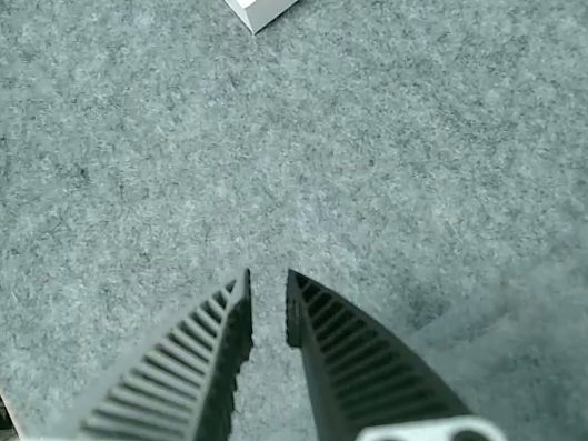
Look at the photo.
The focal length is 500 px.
which one closer to camera, point [26, 341] or point [429, 383]?
The closer one is point [429, 383].

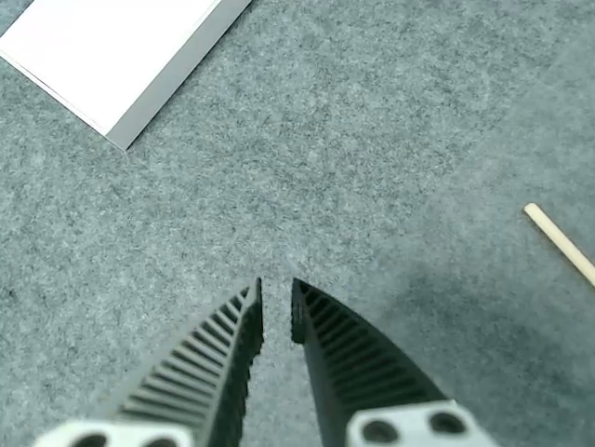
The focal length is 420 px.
which one closer to camera, point [395, 320] or point [244, 318]?
The closer one is point [244, 318].

